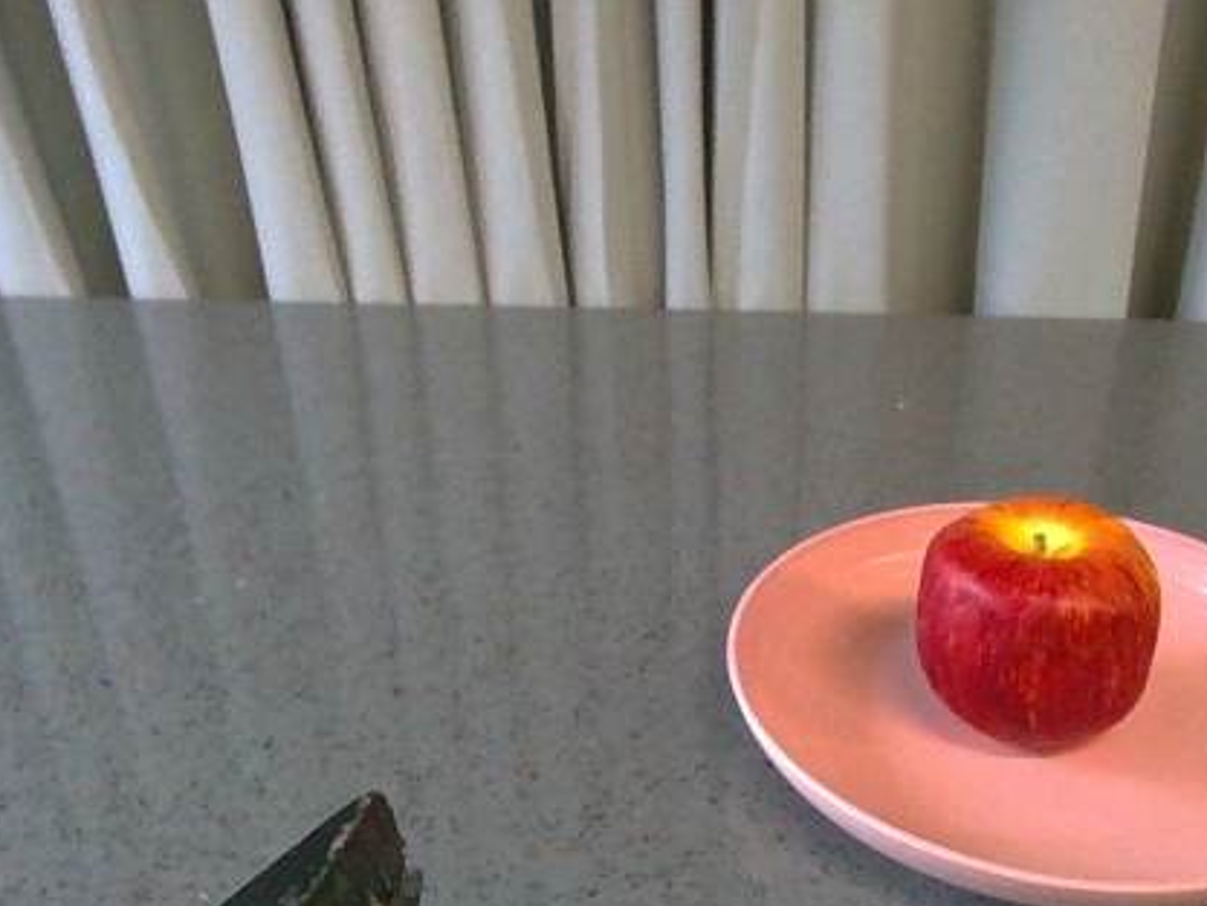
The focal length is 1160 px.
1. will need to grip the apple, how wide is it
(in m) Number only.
0.066
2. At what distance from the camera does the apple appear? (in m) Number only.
0.303
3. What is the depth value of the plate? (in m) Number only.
0.313
